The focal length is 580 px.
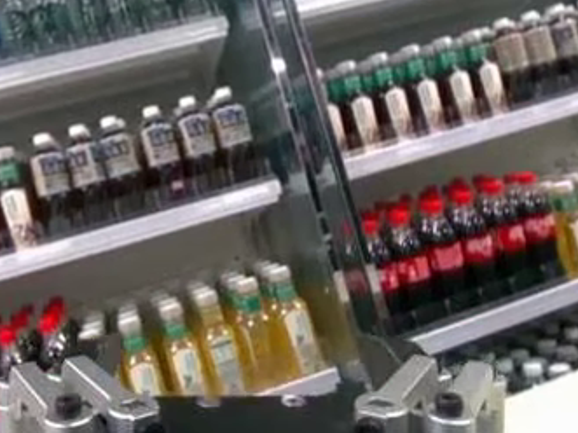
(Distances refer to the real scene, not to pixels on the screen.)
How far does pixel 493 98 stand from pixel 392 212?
13.06 inches

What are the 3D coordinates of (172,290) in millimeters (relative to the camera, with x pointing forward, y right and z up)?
(1278, -266, -167)

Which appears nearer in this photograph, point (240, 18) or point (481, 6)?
point (240, 18)

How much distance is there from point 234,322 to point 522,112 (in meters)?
0.713

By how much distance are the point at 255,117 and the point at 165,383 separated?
0.520 meters

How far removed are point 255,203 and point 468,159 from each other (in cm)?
68.8

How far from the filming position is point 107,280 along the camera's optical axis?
1266 mm

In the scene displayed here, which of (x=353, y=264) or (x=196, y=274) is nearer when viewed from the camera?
(x=353, y=264)

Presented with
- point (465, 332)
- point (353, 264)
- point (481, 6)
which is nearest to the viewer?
point (353, 264)

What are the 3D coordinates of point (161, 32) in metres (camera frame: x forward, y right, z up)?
(1.056, -0.241, 0.347)

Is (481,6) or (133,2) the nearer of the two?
(133,2)

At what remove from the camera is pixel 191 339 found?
3.367 feet

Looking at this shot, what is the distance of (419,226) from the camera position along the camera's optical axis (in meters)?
1.188

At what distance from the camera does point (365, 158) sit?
3.802 feet

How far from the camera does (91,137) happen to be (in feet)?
3.422

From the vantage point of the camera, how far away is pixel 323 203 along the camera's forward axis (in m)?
1.001

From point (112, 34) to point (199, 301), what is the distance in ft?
1.763

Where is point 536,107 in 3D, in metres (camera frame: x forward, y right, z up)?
(1.233, 0.491, 0.220)

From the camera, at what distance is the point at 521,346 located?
4.465ft

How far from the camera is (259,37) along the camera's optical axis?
0.993 m

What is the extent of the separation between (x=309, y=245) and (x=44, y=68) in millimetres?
589

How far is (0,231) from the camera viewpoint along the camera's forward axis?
0.966 meters

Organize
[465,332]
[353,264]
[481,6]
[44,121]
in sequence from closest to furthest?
[353,264] < [465,332] < [44,121] < [481,6]
